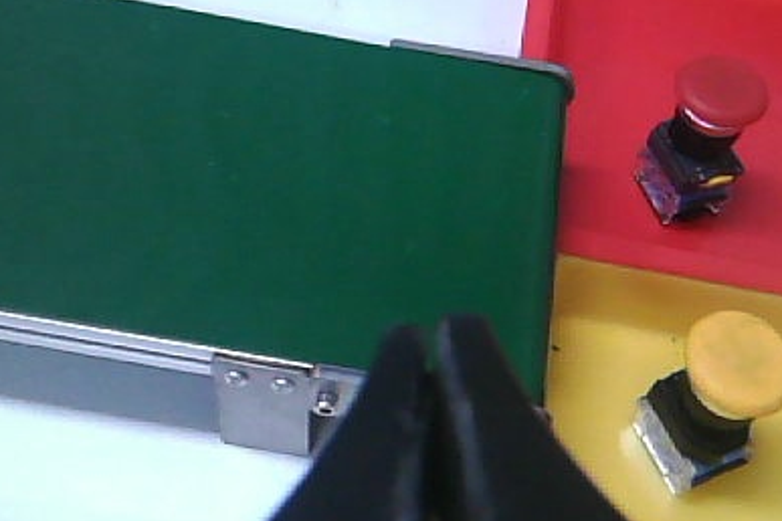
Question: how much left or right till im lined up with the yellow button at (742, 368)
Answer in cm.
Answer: right: 10.1

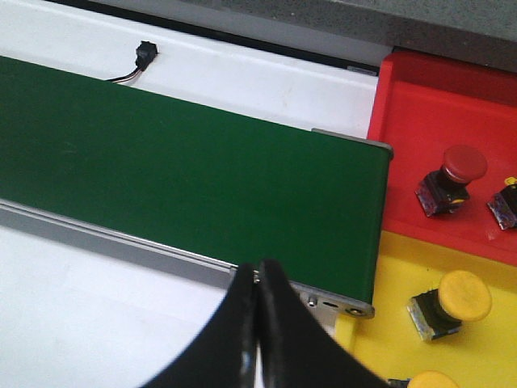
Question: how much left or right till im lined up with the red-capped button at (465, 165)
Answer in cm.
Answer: right: 18.2

